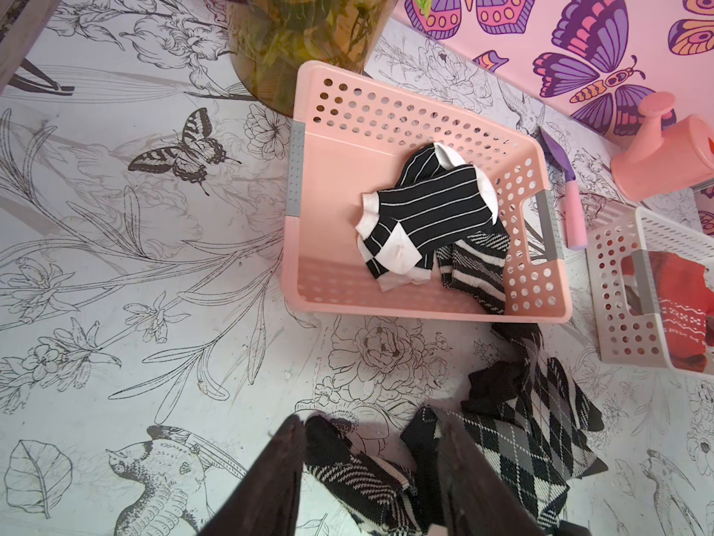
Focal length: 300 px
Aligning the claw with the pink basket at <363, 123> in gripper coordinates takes 0.5in left and 2.6in up.
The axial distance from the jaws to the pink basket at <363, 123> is 11.8in.
